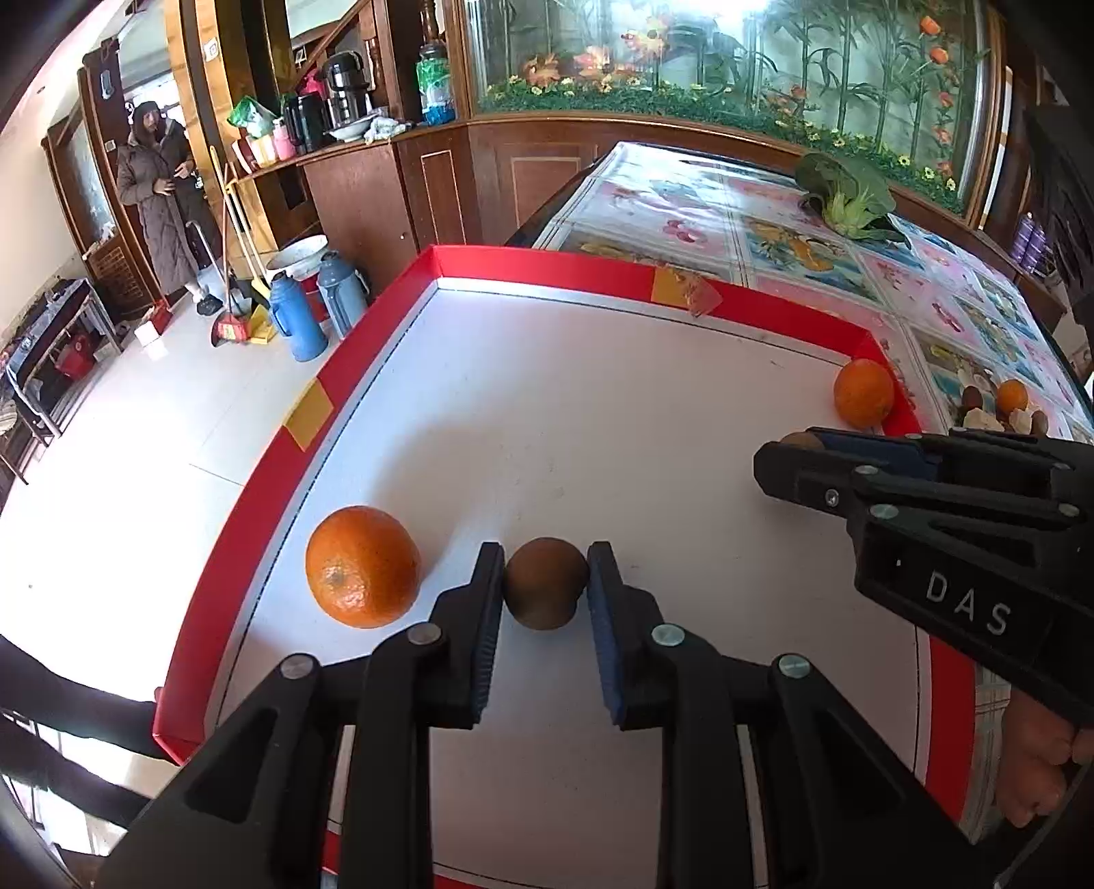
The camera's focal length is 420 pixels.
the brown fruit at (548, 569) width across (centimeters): 2.1
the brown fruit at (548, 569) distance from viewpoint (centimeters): 10.9
